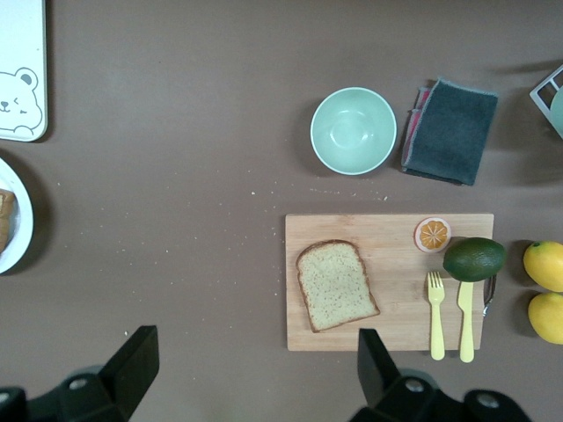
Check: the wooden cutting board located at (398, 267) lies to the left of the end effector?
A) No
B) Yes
A)
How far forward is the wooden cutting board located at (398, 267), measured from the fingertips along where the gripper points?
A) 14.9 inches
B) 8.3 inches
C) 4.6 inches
A)
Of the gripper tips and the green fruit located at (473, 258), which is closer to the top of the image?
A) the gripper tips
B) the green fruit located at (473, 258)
B)
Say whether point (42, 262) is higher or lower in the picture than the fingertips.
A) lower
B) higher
B)
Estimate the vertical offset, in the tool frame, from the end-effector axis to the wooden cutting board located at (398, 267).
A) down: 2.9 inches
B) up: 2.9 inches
A)
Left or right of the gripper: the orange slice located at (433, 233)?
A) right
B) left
A)
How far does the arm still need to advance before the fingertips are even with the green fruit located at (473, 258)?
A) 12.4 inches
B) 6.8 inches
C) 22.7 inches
A)
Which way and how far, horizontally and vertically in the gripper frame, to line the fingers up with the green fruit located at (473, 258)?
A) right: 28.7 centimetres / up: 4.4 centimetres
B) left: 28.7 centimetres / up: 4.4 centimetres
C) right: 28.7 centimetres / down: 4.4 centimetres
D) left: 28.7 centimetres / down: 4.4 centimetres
C)
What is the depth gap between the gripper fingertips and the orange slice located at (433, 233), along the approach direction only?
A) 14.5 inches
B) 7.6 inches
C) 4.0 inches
A)
